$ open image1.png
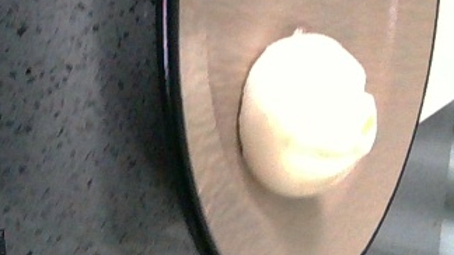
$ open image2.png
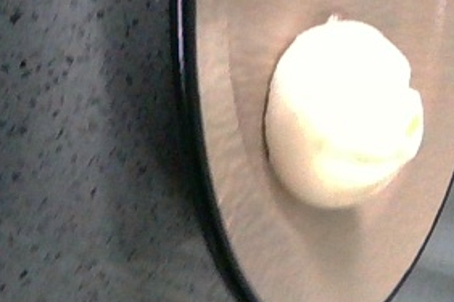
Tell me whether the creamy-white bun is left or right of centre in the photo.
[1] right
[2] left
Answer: [1]
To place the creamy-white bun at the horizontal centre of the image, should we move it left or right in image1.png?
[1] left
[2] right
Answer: [1]
